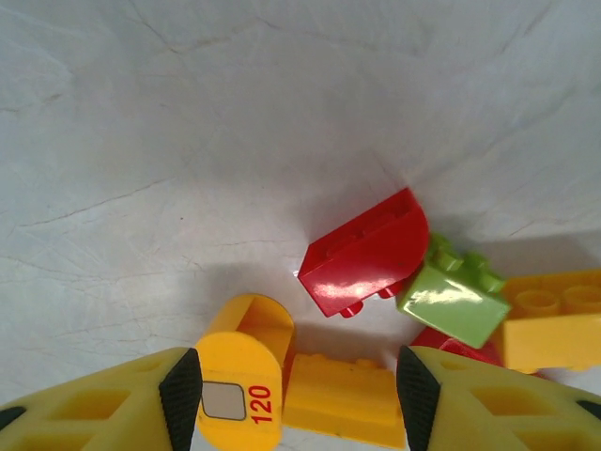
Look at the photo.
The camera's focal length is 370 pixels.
**In the image, to move the red brick at (365, 252) to the yellow brick at (343, 396), is the direction down or up?
[A] up [B] down**
B

**Suppose the gripper doesn't move. Would the red brick at (365, 252) need to move left to come in line with it?
[A] Yes [B] No**
A

**Seen from the wrist camera, is moving the orange brick at (554, 315) toward the green brick at (451, 292) a move to the right or to the left?
[A] left [B] right**
A

**As seen in the frame, should the yellow brick at (343, 396) be carried up or down to reach the green brick at (451, 292)?
[A] up [B] down**
A

